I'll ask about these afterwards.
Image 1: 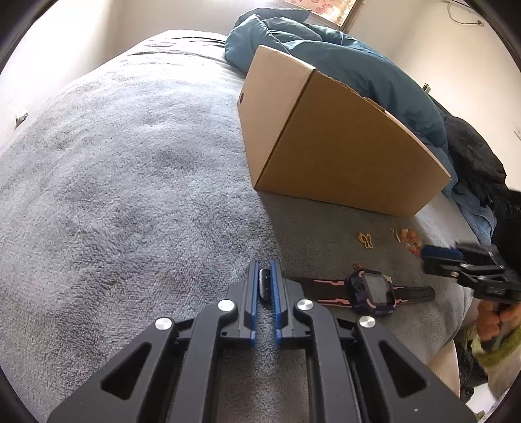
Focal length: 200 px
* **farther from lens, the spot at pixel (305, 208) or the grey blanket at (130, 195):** spot at pixel (305, 208)
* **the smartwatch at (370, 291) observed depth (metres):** 0.132
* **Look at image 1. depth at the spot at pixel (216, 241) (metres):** 0.132
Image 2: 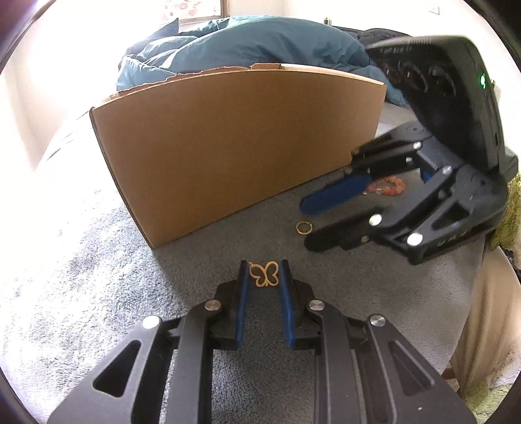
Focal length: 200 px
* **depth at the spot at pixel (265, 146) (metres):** 0.146
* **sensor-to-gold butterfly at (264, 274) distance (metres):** 0.132
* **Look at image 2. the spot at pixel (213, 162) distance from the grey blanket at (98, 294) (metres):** 0.137
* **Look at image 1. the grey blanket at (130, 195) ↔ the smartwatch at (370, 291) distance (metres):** 0.196
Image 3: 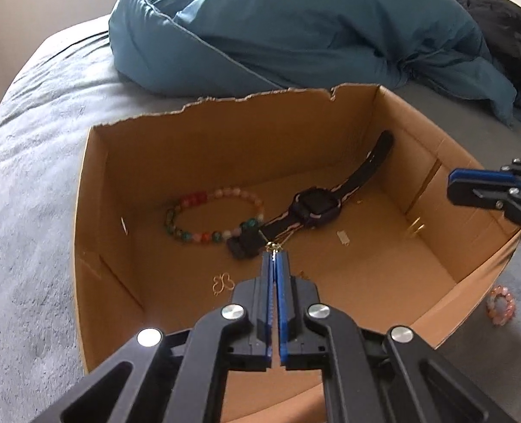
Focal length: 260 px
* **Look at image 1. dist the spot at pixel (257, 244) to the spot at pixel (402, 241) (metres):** 0.226
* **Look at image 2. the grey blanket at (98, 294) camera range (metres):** 0.110
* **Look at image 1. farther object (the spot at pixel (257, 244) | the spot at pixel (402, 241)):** spot at pixel (402, 241)
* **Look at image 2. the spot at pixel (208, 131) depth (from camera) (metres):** 0.113
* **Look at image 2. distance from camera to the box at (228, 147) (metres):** 0.129
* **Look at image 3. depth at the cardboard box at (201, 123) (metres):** 0.215
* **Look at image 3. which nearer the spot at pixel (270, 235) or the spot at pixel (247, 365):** spot at pixel (247, 365)
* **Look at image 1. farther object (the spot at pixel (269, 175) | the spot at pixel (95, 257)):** spot at pixel (269, 175)
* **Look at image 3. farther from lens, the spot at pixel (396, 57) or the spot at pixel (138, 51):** spot at pixel (396, 57)
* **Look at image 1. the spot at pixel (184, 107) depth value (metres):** 0.229
